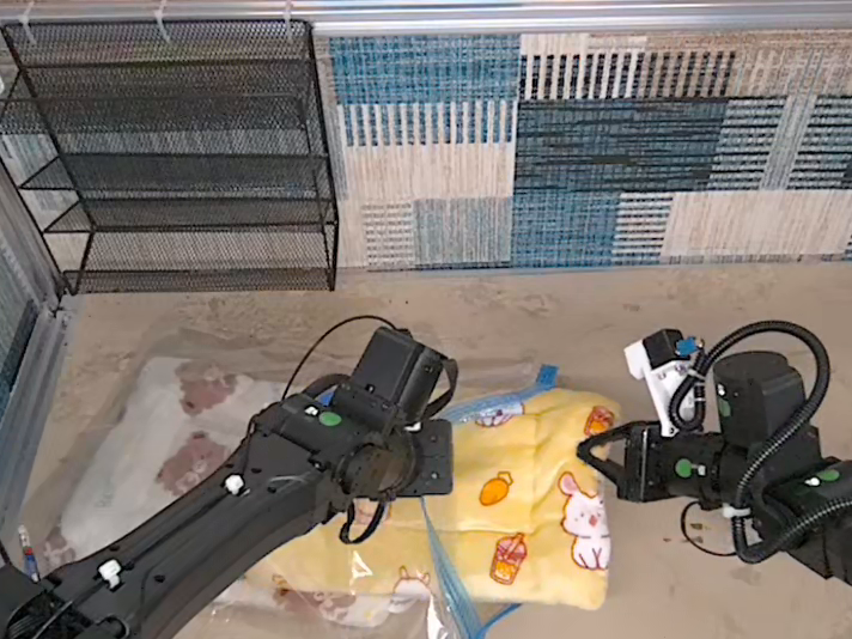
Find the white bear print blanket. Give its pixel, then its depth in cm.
(181, 412), 103.9 cm
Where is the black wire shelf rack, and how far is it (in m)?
(146, 162), 1.125 m
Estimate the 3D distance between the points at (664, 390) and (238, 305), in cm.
63.0
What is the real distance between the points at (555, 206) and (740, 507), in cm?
60.4
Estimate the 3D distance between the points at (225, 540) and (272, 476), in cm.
5.6
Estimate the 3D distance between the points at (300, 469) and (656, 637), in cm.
49.3
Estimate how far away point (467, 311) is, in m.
1.20
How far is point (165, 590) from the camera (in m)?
0.49
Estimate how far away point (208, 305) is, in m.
1.20
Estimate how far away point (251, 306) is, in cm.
120.2
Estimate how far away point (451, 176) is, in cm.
115.0
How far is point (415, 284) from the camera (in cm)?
124.2
